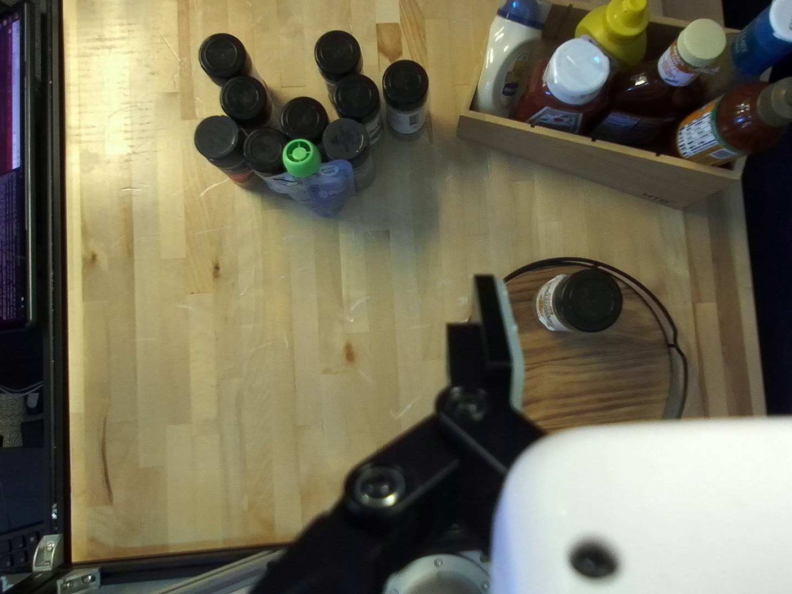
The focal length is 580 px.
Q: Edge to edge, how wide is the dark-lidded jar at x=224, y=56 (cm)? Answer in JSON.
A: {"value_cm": 4}
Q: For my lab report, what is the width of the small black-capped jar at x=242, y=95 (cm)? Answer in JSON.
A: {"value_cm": 5}
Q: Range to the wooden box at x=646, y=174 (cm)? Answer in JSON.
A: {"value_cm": 59}
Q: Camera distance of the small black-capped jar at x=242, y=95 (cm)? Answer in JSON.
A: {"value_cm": 55}
